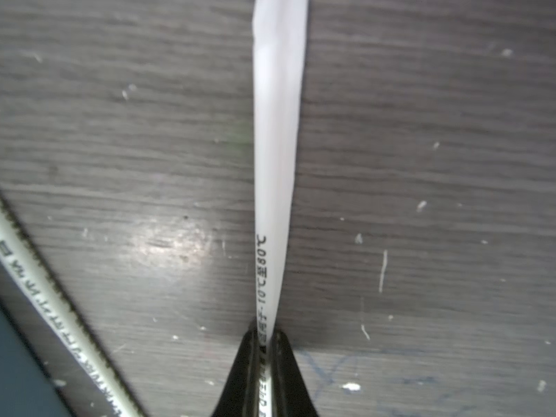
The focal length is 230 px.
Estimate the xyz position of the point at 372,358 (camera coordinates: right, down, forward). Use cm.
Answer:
(3.9, 5.8, 9.7)

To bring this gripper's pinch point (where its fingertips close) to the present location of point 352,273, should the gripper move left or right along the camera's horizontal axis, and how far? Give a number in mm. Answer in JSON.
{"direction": "right", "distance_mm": 27}

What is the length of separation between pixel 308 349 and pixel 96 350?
8.8cm

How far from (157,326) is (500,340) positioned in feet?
0.439

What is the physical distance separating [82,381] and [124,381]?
0.019m

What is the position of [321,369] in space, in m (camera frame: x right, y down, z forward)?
(0.019, 0.064, 0.100)

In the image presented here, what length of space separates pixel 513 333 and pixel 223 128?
126mm

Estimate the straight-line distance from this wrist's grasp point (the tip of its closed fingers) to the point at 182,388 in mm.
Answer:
49

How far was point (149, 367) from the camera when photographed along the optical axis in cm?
9.9

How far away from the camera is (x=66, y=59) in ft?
0.196

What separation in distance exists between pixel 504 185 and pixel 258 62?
79mm

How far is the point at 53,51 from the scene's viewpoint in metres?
0.059

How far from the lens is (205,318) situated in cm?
9.0

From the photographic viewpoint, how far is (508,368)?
9.7 cm

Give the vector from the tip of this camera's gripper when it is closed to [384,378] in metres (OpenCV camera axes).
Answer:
(0.047, 0.017, 0.006)

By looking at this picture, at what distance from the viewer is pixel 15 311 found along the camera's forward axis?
0.089m

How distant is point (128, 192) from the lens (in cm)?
7.2

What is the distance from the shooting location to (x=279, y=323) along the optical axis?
3.58 inches

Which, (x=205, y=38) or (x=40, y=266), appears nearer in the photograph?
(x=205, y=38)

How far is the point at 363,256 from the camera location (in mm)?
81

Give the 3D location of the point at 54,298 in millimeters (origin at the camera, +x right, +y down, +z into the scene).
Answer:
(-82, 31, 84)

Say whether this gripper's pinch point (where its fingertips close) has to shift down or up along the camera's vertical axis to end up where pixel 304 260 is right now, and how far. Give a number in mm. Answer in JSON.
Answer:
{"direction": "up", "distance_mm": 34}

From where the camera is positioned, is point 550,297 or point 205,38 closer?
point 205,38

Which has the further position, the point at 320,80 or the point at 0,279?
the point at 0,279

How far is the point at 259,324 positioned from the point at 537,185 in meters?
0.098
